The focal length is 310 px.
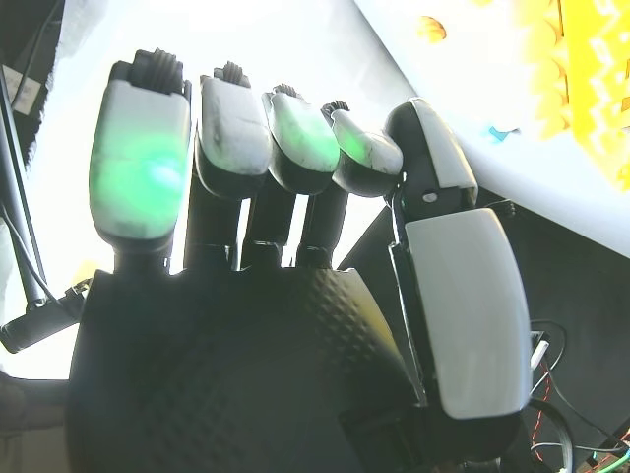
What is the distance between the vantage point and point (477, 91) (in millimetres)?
452

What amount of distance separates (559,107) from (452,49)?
0.528ft

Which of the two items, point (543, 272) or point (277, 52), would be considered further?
point (543, 272)

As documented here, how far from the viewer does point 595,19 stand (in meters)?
0.218

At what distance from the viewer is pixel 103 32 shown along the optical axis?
33.8 centimetres

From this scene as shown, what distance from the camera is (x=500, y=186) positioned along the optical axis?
76.4 cm

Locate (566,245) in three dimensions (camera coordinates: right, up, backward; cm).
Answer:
(64.8, -0.1, -78.9)

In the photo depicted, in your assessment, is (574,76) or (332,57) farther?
(332,57)

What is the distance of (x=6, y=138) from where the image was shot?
1.044ft

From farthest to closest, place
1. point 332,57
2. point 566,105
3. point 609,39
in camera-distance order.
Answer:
1. point 332,57
2. point 566,105
3. point 609,39

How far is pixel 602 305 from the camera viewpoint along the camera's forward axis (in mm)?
760

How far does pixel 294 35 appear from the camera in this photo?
1.431ft

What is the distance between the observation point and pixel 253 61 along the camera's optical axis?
1.396 ft

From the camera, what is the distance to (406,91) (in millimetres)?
585

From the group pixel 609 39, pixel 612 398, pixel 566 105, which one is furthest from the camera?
pixel 612 398

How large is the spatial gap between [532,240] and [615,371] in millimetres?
399

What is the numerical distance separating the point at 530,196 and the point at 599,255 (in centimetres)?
25.8

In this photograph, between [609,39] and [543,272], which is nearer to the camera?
[609,39]

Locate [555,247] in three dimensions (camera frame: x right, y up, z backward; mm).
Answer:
(632, -6, -807)

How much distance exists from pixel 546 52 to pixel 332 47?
30.1cm

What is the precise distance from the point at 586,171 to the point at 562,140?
79 mm

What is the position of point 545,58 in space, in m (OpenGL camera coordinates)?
(0.211, 0.173, -0.276)

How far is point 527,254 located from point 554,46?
72.8cm
